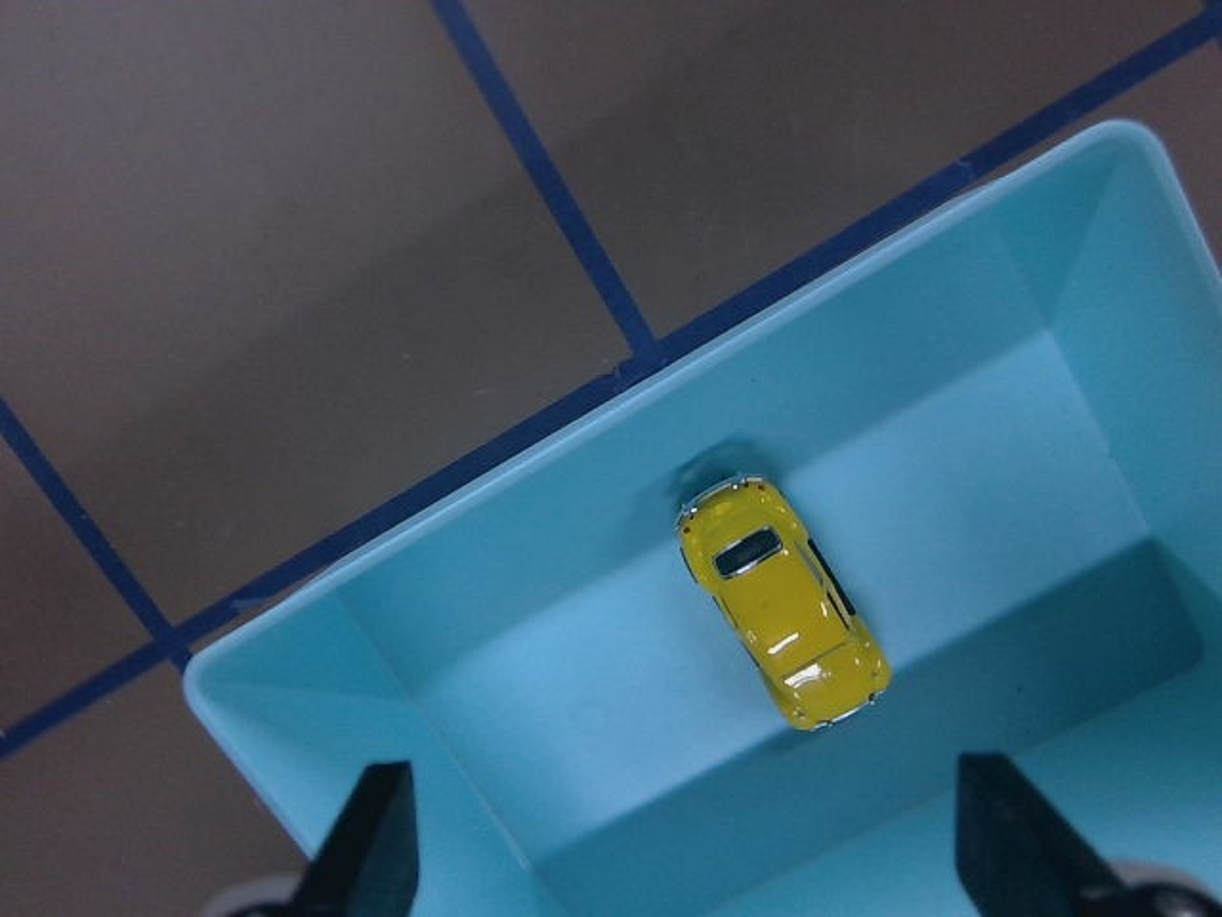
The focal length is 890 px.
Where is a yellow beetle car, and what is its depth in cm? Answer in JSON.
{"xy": [749, 549], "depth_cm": 32.7}
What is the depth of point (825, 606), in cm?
33.0
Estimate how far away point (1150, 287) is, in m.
0.268
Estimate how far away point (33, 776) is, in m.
0.401
